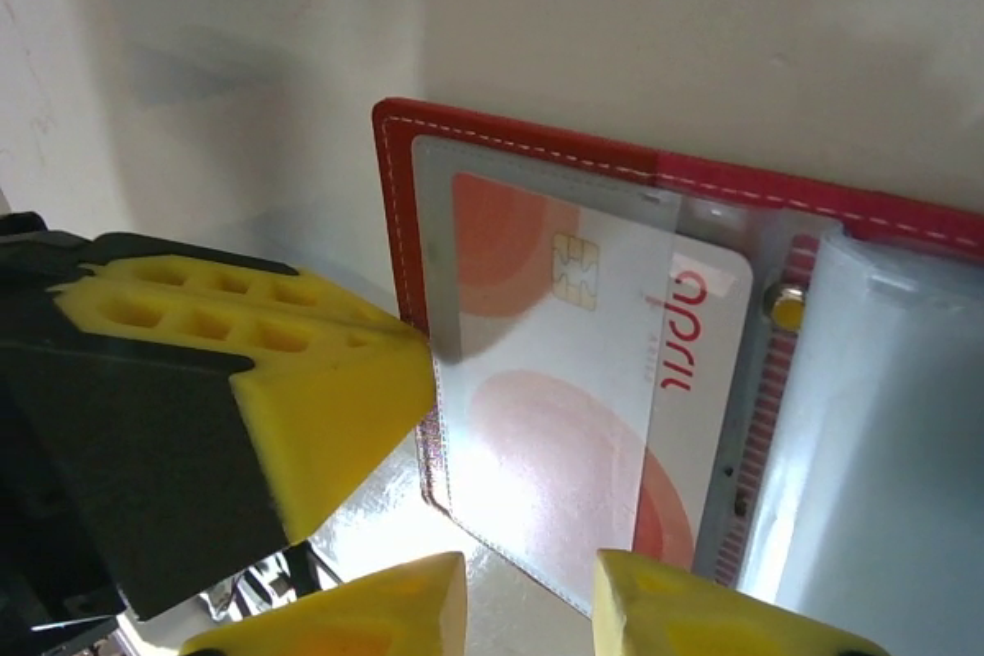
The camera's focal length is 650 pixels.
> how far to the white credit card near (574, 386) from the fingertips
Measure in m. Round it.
0.03 metres
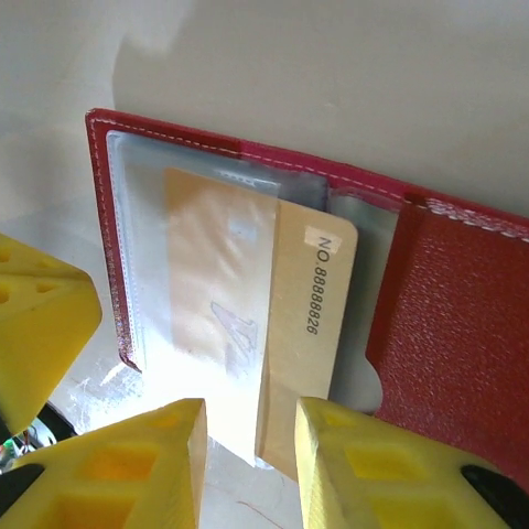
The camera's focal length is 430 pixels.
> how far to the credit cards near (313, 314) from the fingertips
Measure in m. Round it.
0.03 metres
